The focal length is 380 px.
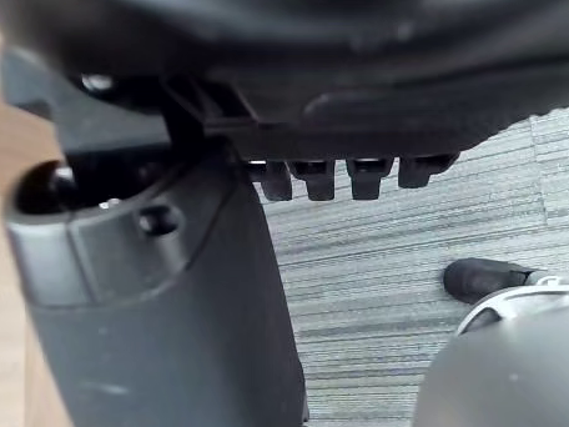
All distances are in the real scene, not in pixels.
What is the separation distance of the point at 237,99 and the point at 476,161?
0.576m

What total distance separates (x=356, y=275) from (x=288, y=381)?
0.532 meters

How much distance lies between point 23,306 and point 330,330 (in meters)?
0.610

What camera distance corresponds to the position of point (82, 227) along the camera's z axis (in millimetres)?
46

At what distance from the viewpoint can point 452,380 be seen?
5.75 inches

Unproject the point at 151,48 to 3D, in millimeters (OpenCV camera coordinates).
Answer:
(-15, -19, 46)

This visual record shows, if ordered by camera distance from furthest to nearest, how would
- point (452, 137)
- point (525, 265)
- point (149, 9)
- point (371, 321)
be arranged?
1. point (371, 321)
2. point (525, 265)
3. point (452, 137)
4. point (149, 9)

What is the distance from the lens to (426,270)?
1.795 ft

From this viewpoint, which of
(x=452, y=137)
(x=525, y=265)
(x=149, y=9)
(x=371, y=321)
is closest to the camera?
(x=149, y=9)

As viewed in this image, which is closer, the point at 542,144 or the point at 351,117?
the point at 351,117

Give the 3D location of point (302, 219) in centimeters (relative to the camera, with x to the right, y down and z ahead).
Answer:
(3.2, 1.0, 65.3)

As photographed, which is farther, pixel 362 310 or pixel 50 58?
pixel 362 310

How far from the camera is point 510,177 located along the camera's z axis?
0.522 metres

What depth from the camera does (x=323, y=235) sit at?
63.0 centimetres

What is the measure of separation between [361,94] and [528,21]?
2.0 cm

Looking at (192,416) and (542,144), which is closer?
(192,416)

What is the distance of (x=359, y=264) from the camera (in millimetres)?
593

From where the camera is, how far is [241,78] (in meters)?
0.050

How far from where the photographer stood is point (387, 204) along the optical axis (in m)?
0.594

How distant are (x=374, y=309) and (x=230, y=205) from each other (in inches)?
21.64

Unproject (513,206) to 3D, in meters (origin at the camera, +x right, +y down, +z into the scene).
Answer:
(0.328, -0.011, 0.513)

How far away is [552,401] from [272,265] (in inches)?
4.11

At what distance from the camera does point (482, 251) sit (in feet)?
1.701
